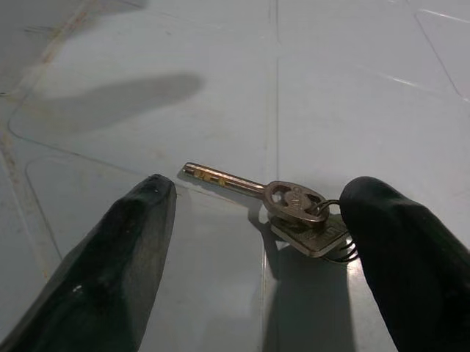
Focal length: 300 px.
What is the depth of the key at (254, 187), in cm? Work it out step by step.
Physical size ≈ 5.5 cm
Edge pixels: (194, 163), (327, 216)
Apparent size = √((327 − 194)² + (216 − 163)²) = 143 px
Distance = focal length × physical size ÷ apparent size = 300 × 5.5 ÷ 143 = 11.5 cm
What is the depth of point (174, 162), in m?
0.122
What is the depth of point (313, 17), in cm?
20.9
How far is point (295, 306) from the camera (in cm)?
9.6
